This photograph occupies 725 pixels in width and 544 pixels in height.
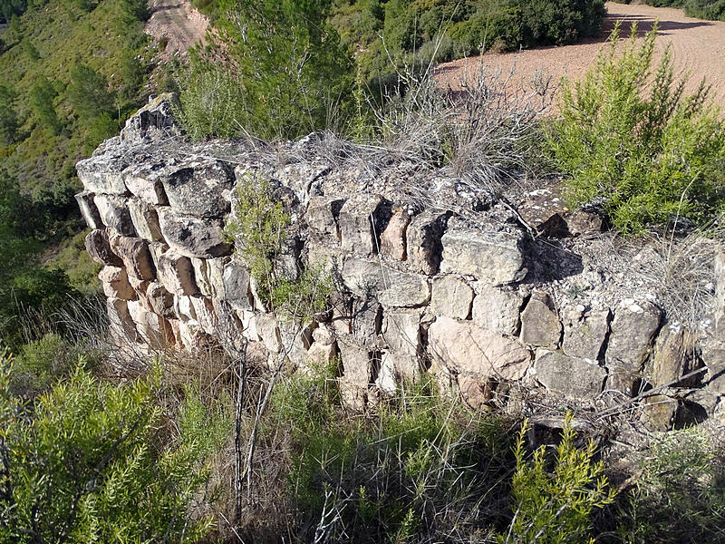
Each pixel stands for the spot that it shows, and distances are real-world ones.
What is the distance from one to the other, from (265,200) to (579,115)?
2.20m

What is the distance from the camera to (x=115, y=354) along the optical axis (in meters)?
3.81

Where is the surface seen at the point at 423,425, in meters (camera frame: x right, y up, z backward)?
(0.35, -0.88, -2.61)

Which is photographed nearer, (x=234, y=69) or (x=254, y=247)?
(x=254, y=247)

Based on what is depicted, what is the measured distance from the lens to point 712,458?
2.35 metres

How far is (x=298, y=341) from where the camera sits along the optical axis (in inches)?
135

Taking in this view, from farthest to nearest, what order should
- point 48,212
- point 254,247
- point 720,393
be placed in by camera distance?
point 48,212
point 254,247
point 720,393

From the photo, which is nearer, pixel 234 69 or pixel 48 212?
pixel 234 69

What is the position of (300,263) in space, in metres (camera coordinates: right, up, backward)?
(-0.44, 0.06, -3.22)

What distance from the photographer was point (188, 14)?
30.3 metres

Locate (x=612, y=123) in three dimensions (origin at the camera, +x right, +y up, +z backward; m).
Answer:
(1.53, 0.91, -2.80)

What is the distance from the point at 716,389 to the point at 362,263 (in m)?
2.08

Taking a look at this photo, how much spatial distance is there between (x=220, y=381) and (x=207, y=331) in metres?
0.58

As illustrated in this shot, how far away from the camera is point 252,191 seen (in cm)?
318

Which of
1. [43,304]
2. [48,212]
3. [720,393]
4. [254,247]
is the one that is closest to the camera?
[720,393]

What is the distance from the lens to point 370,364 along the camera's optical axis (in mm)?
3223

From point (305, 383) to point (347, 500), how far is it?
1278 millimetres

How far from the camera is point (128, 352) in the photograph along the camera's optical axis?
384 centimetres

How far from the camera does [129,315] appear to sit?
461cm

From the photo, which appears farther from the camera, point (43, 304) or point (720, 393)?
point (43, 304)

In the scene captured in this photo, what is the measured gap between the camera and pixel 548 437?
2670 mm

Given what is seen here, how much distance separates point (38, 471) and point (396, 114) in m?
3.26

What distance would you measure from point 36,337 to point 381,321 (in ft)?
14.7
